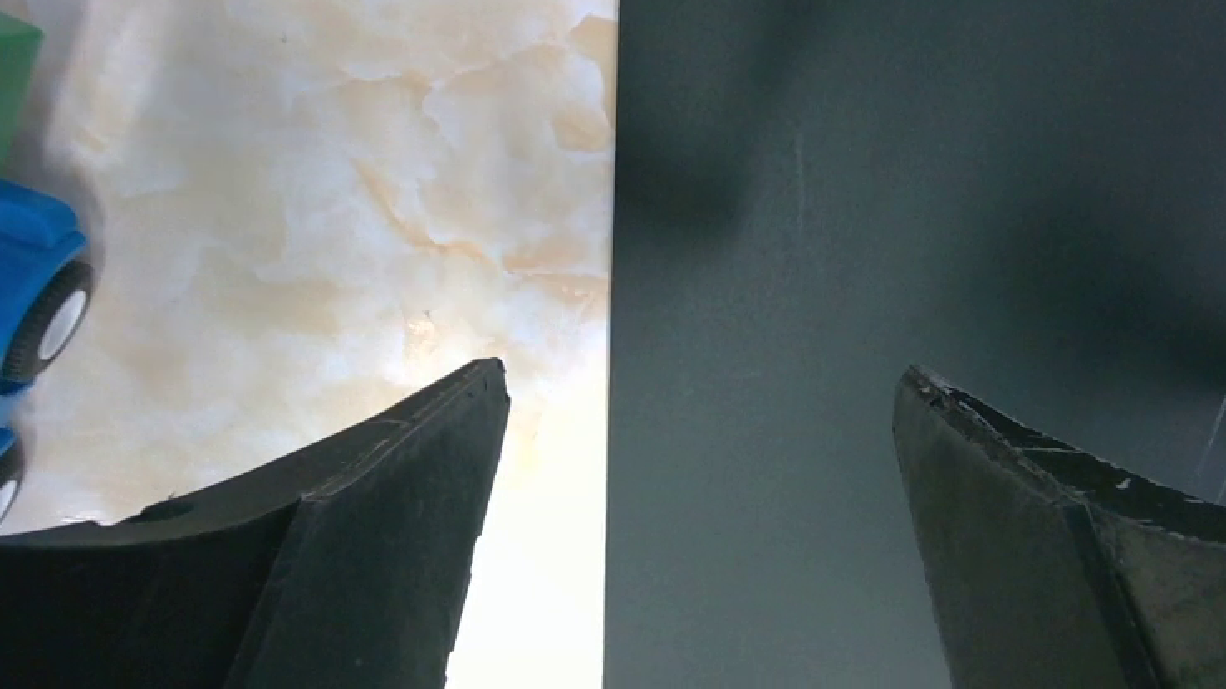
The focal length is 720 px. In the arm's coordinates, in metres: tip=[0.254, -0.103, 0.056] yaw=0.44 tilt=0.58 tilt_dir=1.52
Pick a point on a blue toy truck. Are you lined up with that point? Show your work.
Blue toy truck: pixel (32, 269)
Going straight down, the gripper lands at: (643, 308)
Error right in the picture ≈ -0.117 m
Error up in the picture ≈ 0.029 m
Picture right, in the arm's axes = (cos(yaw), sin(yaw)) = (cos(0.44), sin(0.44)) = (0.905, 0.426)
Picture up, in the arm's axes = (-sin(yaw), cos(yaw)) = (-0.426, 0.905)
Move = error right * picture right + error up * picture up = -0.117 * (0.905, 0.426) + 0.029 * (-0.426, 0.905) = (-0.118, -0.024) m
Goal = tip + move = (0.254, -0.103) + (-0.118, -0.024) = (0.136, -0.127) m
Length of the move = sqrt((-0.118)^2 + (-0.024)^2) = 0.120 m
Lined up (within 0.02 m)? 0.120 >= 0.02, so no
